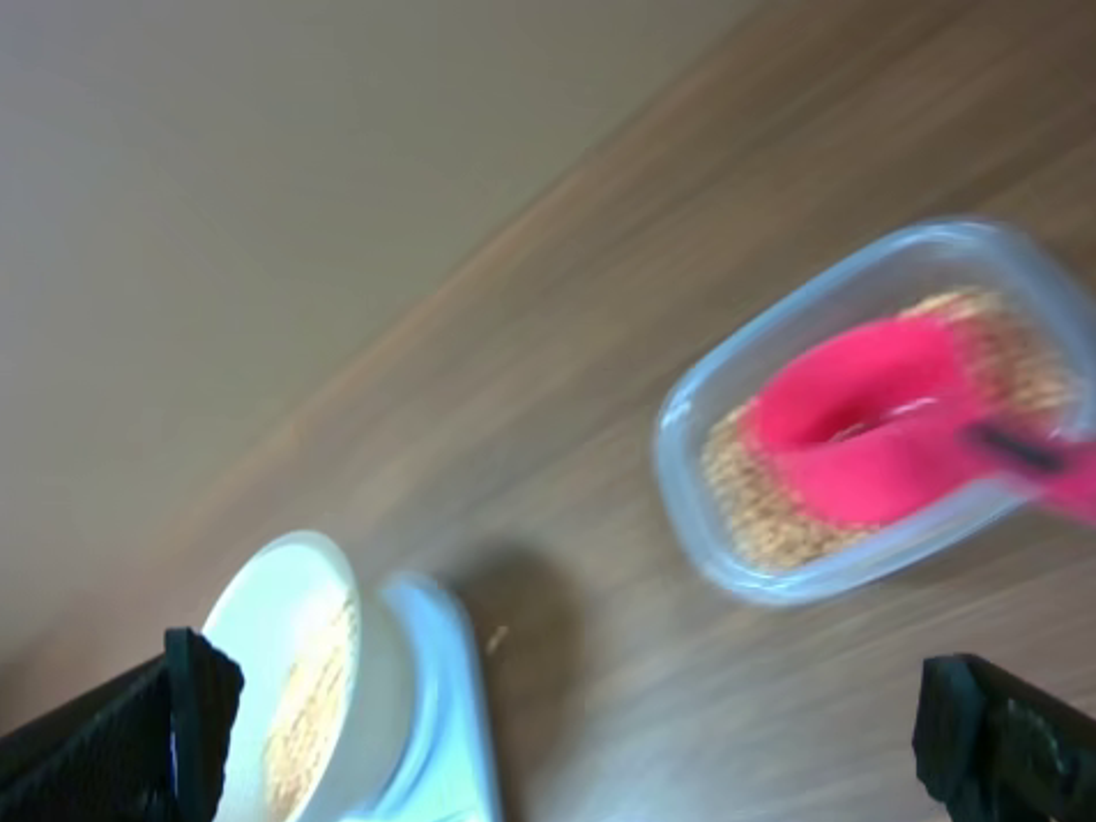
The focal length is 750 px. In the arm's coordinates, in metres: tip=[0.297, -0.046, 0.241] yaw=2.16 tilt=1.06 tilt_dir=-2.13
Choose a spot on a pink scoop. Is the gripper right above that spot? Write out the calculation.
Pink scoop: pixel (843, 394)
Where the gripper would land: (983, 768)
Offset right in the picture ~ -0.012 m
Offset up in the picture ~ 0.138 m
Picture right, in the arm's axes = (cos(yaw), sin(yaw)) = (cos(2.16), sin(2.16)) = (-0.556, 0.831)
Picture up, in the arm's axes = (-sin(yaw), cos(yaw)) = (-0.831, -0.556)
Move = offset right * picture right + offset up * picture up = -0.012 * (-0.556, 0.831) + 0.138 * (-0.831, -0.556) = (-0.108, -0.087) m
Target = tip + move = (0.297, -0.046) + (-0.108, -0.087) = (0.189, -0.133) m
Length of the move = sqrt((-0.108)**2 + (-0.087)**2) = 0.139 m
Lined up (within 0.02 m)? 0.139 >= 0.02, so no
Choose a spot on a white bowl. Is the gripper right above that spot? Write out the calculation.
White bowl: pixel (295, 572)
Where the gripper would land: (983, 768)
Offset right in the picture ~ -0.352 m
Offset up in the picture ~ 0.115 m
Picture right, in the arm's axes = (cos(yaw), sin(yaw)) = (cos(2.16), sin(2.16)) = (-0.556, 0.831)
Picture up, in the arm's axes = (-sin(yaw), cos(yaw)) = (-0.831, -0.556)
Move = offset right * picture right + offset up * picture up = -0.352 * (-0.556, 0.831) + 0.115 * (-0.831, -0.556) = (0.100, -0.356) m
Target = tip + move = (0.297, -0.046) + (0.100, -0.356) = (0.397, -0.402) m
Length of the move = sqrt(0.100**2 + (-0.356)**2) = 0.370 m
Lined up (within 0.02 m)? 0.370 >= 0.02, so no
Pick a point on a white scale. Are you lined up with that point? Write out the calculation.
White scale: pixel (438, 795)
Where the gripper would land: (983, 768)
Offset right in the picture ~ -0.267 m
Offset up in the picture ~ -0.008 m
Picture right, in the arm's axes = (cos(yaw), sin(yaw)) = (cos(2.16), sin(2.16)) = (-0.556, 0.831)
Picture up, in the arm's axes = (-sin(yaw), cos(yaw)) = (-0.831, -0.556)
Move = offset right * picture right + offset up * picture up = -0.267 * (-0.556, 0.831) + (-0.008) * (-0.831, -0.556) = (0.155, -0.217) m
Target = tip + move = (0.297, -0.046) + (0.155, -0.217) = (0.452, -0.263) m
Length of the move = sqrt(0.155**2 + (-0.217)**2) = 0.267 m
Lined up (within 0.02 m)? 0.267 >= 0.02, so no
